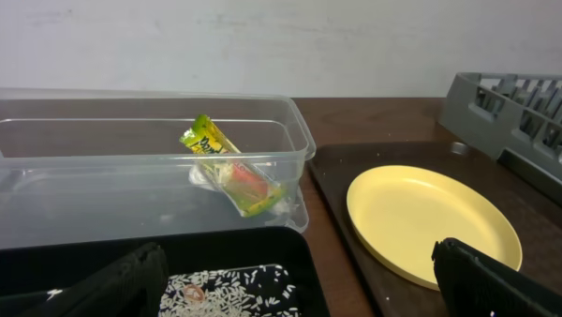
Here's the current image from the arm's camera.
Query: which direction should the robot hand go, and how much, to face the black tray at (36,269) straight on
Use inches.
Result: Left: 7.8 in; down: 4.3 in.
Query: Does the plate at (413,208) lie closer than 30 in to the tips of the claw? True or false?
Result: True.
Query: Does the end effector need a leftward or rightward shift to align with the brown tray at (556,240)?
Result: Right.
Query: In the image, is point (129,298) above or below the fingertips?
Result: Below.
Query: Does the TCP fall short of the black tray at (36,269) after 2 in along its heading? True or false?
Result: True.
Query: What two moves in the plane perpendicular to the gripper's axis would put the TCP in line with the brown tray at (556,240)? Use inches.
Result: Right: 11.9 in; down: 7.0 in.
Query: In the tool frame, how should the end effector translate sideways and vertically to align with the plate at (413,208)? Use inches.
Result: Right: 5.5 in; down: 6.1 in.
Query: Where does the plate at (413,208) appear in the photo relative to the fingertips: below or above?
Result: Above.
